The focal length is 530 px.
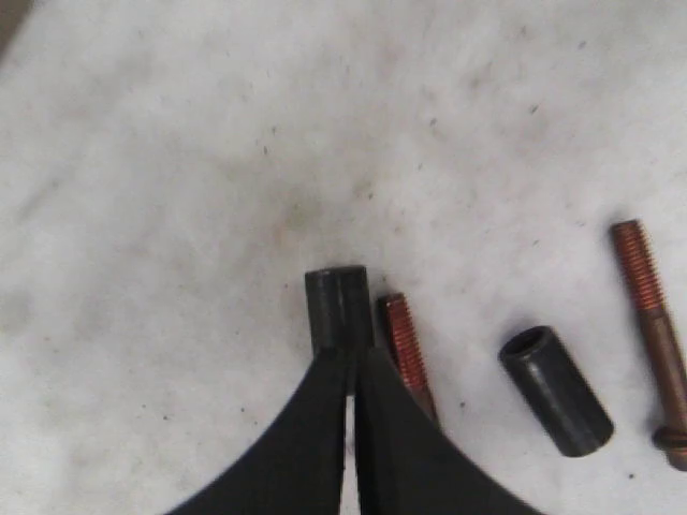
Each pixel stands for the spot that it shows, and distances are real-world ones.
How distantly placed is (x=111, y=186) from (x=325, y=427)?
0.334 feet

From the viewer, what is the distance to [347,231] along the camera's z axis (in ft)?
0.52

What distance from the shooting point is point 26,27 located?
148 mm

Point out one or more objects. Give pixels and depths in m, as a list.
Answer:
- sleeve (556, 393): 0.148 m
- bolt (406, 342): 0.150 m
- bench (162, 160): 0.152 m

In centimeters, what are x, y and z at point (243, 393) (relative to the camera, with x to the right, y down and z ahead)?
(-2.9, 4.6, 15.3)

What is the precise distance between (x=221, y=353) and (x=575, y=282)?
0.11 meters

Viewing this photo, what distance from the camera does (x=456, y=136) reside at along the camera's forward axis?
0.527 ft

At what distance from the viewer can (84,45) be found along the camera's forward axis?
14.9 centimetres

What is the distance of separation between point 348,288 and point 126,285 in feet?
0.21

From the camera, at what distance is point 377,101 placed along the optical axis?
6.22 inches

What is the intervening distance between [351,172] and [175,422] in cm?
8.8

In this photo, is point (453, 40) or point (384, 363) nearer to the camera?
point (384, 363)

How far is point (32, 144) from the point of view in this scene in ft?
0.48

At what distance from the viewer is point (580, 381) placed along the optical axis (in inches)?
5.88

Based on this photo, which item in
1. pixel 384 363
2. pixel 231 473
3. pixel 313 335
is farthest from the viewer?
pixel 313 335

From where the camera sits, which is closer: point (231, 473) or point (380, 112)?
point (231, 473)

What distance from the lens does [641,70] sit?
0.17 metres

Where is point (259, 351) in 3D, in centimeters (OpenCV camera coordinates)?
(-2.5, 3.4, 15.4)
